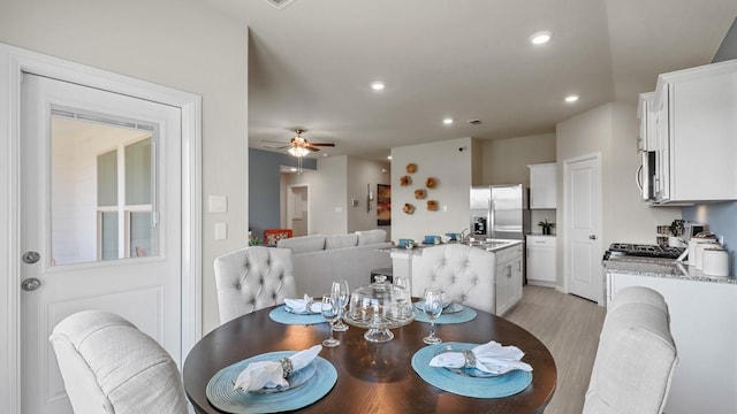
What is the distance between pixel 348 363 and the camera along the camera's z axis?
3.65 ft

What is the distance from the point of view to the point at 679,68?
340 centimetres

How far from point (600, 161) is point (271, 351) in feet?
16.9

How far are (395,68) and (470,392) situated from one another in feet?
10.7

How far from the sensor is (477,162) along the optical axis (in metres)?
7.07

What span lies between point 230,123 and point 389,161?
7.87m

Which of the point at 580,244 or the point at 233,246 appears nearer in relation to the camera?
the point at 233,246

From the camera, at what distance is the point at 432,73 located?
12.1 feet

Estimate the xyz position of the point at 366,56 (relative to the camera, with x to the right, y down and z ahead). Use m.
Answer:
(-0.02, -1.41, 3.30)

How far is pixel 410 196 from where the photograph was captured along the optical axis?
7.70m

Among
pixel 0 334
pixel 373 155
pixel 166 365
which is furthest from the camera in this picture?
pixel 373 155

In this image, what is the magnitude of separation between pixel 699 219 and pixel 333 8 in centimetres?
381

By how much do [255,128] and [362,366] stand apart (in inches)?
226

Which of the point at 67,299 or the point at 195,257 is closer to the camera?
the point at 67,299

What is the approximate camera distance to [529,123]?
587 centimetres

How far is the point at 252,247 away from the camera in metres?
2.05

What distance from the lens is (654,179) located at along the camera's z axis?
2.81m

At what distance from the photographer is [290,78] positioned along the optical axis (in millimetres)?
3855

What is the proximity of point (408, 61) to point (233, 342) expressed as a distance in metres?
2.97

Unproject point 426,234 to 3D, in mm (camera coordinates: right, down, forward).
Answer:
(1228, 571, 7445)

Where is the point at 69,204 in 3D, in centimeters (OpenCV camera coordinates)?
(-161, -2, 190)

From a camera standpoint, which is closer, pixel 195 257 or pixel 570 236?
pixel 195 257

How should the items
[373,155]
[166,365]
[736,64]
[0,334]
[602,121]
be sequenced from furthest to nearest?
[373,155]
[602,121]
[736,64]
[0,334]
[166,365]
